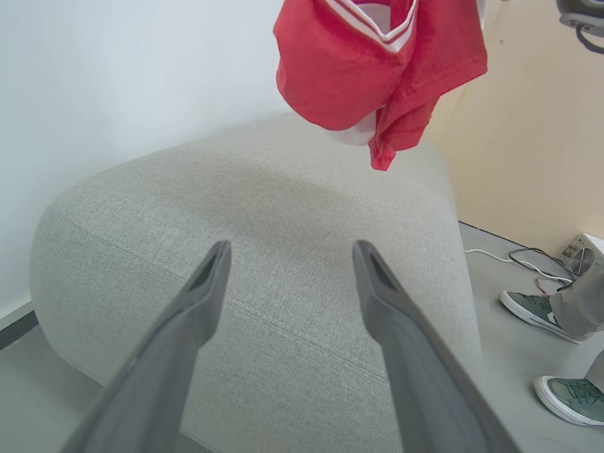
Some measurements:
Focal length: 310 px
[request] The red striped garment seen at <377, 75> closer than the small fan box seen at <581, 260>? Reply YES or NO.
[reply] YES.
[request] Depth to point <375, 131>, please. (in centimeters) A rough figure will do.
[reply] 30 centimeters.
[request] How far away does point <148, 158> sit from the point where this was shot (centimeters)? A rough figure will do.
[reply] 43 centimeters.
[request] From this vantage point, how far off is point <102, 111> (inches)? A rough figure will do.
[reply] 19 inches.
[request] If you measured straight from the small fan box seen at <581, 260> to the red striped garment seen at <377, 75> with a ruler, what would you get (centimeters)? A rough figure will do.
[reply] 174 centimeters.
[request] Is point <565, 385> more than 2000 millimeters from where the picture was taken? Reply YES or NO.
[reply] NO.
